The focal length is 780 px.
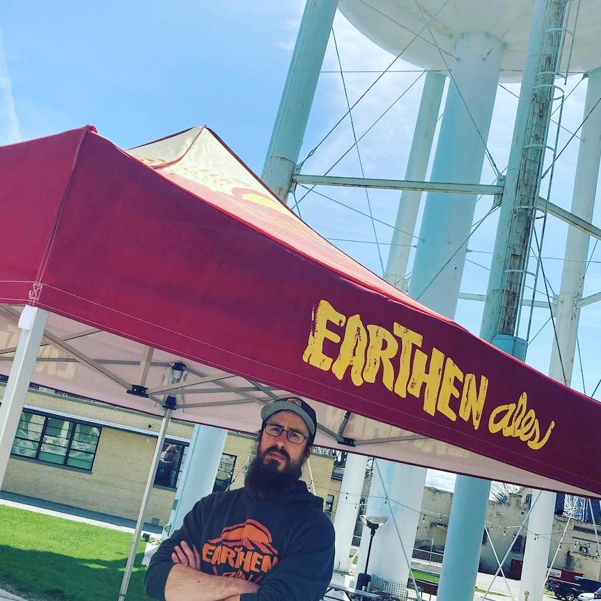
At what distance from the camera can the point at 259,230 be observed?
2.78 m

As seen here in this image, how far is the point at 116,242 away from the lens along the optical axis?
2.45 meters

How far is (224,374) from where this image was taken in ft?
16.6

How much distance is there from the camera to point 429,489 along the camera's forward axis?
139ft

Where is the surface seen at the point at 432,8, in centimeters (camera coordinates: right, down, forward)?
(247, -546, 1496)

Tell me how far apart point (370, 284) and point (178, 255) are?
847 mm

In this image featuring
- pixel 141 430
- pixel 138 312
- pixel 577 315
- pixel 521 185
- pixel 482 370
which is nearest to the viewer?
pixel 138 312

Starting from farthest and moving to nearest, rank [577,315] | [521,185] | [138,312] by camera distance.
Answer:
[577,315] → [521,185] → [138,312]

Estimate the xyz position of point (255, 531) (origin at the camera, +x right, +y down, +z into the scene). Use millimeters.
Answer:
(-163, 833, 2804)

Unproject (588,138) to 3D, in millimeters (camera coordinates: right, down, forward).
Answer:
(6120, -3451, 17090)

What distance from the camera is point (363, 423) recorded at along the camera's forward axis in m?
5.66

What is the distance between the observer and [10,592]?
8941 millimetres

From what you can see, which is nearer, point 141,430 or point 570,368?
point 570,368

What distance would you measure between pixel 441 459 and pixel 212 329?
3.33m

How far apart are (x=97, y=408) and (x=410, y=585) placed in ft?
47.6

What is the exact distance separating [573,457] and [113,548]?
14725mm

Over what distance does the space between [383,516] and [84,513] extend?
1449 cm

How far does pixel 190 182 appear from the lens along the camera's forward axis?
3.44 metres

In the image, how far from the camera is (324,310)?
9.46 ft

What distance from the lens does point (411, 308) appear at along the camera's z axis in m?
3.18

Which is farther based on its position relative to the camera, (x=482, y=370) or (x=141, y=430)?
(x=141, y=430)

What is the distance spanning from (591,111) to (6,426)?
16.0 meters
